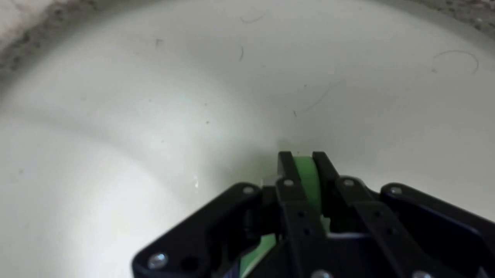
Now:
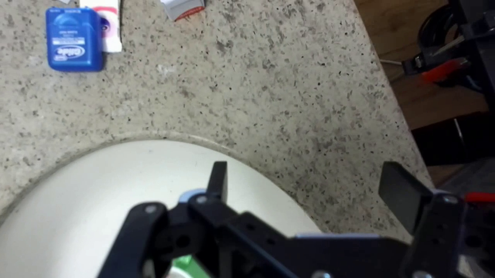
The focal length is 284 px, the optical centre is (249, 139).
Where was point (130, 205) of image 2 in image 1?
[177, 131]
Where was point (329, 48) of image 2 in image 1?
out of view
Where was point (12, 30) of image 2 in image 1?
out of view
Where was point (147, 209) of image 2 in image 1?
on the gripper
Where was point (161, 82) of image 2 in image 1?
out of view
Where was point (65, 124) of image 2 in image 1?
out of view
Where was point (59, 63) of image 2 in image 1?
out of view
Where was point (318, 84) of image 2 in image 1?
out of view
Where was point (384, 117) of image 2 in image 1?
out of view
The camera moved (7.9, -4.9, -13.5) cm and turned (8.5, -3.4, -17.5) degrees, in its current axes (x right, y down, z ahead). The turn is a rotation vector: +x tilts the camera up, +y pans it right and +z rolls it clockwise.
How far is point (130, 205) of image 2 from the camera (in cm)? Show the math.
Match in image 1: (177, 131)
Lens distortion: small
Corrected for the turn = (177, 131) rotated by (-8.5, 3.4, 17.5) degrees = (194, 154)
Parallax in x = 194 − 130 = 64 px
Pixels from centre = 194 − 249 = -55 px
Depth = (focal length × move right − pixels from centre × move ahead) ÷ parallax = (284 × 7.9 − (-55) × (-13.5)) ÷ 64 = (2243.6 − 742.5) ÷ 64 = 1501.1 ÷ 64 = 23.5 cm
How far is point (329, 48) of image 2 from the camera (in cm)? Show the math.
Match in image 1: out of view, so can't triangulate
Estimated depth ≈ 26.1 cm
